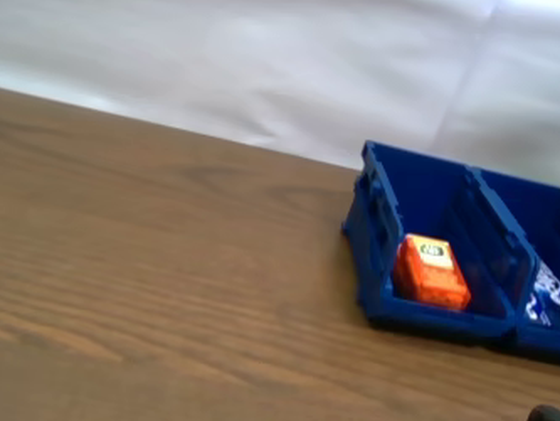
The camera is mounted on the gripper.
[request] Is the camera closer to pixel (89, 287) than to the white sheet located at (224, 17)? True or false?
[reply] True
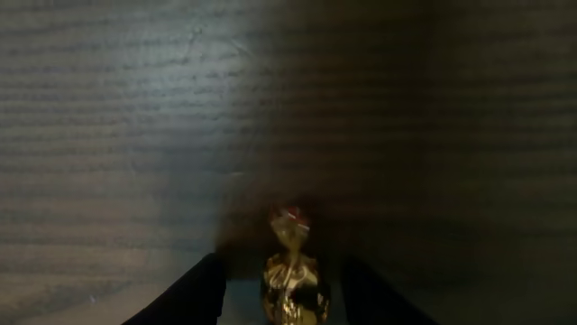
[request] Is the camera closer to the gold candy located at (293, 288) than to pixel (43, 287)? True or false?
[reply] True
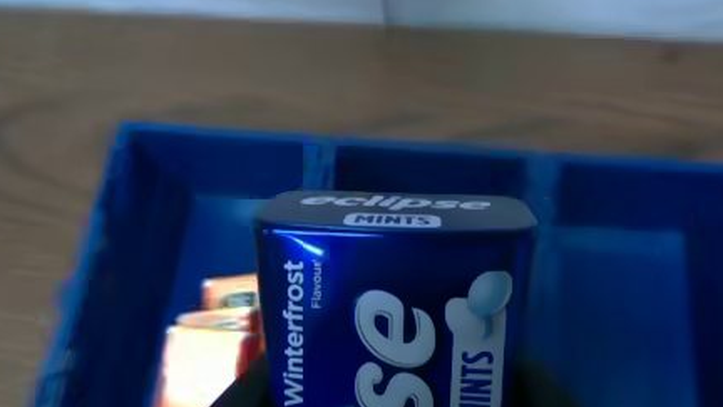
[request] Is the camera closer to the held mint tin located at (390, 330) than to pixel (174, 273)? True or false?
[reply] True
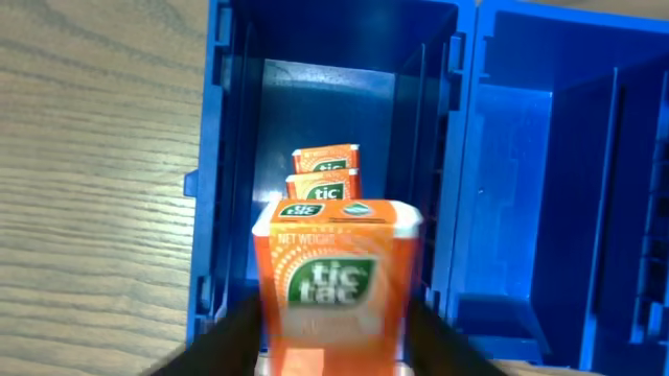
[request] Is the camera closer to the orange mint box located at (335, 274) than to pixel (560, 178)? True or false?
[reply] True
